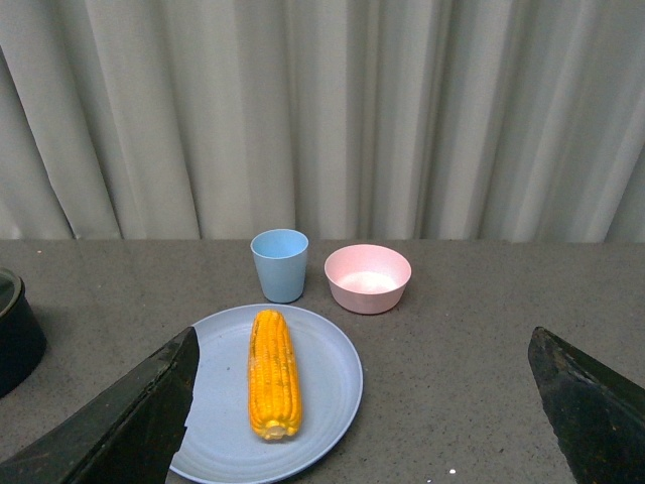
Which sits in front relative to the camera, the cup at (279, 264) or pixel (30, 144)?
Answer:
the cup at (279, 264)
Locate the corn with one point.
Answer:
(274, 374)
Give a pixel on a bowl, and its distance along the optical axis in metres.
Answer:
(368, 277), 0.603 metres
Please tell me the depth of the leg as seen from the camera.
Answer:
leg not found
